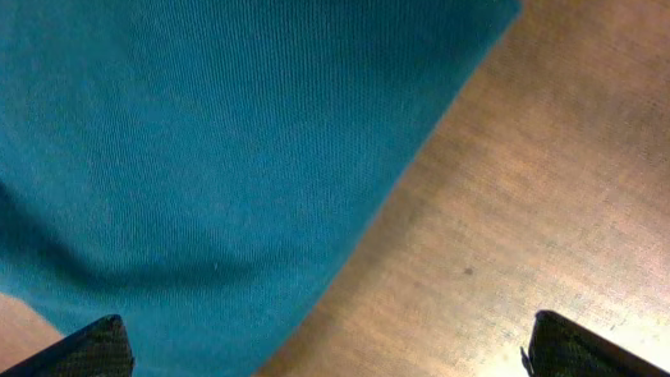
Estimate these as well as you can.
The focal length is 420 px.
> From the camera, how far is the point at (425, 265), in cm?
Its depth is about 17.9 centimetres.
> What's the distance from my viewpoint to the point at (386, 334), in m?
0.194 metres or so.
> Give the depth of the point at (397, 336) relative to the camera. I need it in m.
0.193 metres or so.
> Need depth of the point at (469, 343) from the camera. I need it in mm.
184 millimetres or so.
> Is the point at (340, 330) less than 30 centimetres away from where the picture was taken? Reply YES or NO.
YES
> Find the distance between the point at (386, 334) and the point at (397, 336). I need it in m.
My estimate is 0.005 metres.
